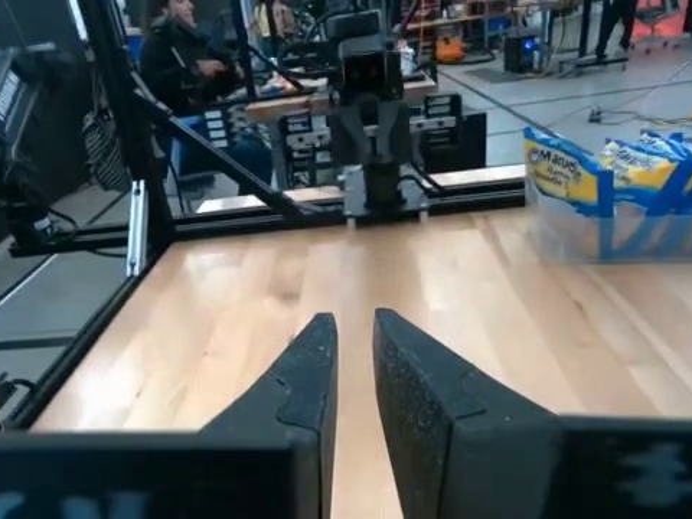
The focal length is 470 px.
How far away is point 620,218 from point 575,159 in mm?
76

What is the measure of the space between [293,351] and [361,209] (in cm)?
62.9

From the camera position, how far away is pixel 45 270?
2532 millimetres

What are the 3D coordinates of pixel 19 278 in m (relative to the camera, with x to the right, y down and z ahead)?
(-1.829, 0.108, 2.469)

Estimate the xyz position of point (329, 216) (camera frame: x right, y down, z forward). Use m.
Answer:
(-0.027, -0.065, 0.717)

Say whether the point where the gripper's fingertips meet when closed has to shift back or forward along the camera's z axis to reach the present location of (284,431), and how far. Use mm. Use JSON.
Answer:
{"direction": "back", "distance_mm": 52}

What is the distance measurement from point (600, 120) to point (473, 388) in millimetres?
4015

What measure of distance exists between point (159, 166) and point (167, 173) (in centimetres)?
1.8

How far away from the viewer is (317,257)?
632 mm

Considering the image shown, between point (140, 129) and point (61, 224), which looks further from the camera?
point (61, 224)

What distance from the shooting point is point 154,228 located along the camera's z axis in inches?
27.69

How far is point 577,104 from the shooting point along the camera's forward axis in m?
3.915

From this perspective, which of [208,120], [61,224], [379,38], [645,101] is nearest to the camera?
[379,38]

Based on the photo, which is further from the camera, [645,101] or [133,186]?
[645,101]

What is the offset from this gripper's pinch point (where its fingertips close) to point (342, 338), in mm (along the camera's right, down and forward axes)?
(-6, 59, 360)

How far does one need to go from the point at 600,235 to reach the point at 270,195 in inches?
16.90

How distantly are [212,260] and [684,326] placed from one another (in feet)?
1.770

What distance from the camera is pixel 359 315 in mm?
503

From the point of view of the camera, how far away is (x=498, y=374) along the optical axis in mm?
405

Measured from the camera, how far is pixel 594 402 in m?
0.367

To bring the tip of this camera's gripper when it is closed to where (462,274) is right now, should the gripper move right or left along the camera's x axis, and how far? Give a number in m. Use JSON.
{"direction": "right", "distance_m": 0.131}

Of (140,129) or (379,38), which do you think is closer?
(379,38)

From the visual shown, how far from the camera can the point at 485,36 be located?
526.2 cm

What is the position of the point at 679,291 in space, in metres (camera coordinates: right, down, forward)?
(0.323, 0.031, 0.482)

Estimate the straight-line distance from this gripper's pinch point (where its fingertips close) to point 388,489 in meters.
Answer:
0.247

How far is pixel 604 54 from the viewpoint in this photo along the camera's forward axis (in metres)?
4.986

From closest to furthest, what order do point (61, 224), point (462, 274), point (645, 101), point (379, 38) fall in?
point (379, 38) → point (462, 274) → point (61, 224) → point (645, 101)
